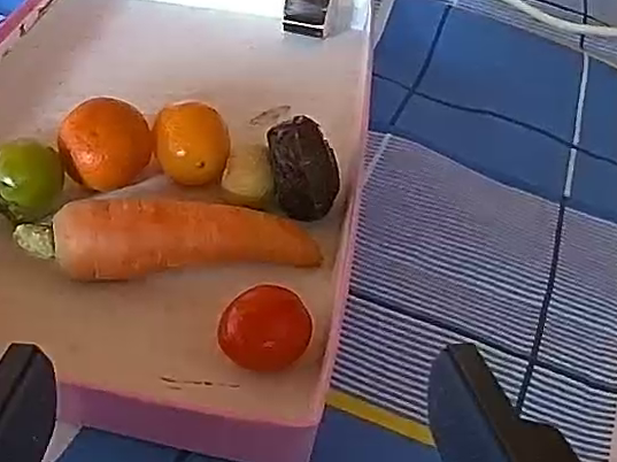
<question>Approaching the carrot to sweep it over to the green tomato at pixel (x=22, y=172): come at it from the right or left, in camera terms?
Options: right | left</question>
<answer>right</answer>
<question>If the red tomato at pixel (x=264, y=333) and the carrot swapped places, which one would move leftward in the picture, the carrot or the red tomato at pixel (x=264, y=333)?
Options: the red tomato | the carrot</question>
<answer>the red tomato</answer>
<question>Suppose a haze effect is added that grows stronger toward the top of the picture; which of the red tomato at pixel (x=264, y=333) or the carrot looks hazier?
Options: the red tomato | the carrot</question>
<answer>the carrot</answer>
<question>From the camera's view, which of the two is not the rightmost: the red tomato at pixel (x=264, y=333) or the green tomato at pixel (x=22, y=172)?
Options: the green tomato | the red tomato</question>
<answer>the green tomato</answer>
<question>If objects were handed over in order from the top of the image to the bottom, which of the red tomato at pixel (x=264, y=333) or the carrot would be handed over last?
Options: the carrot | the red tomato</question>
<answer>the red tomato</answer>
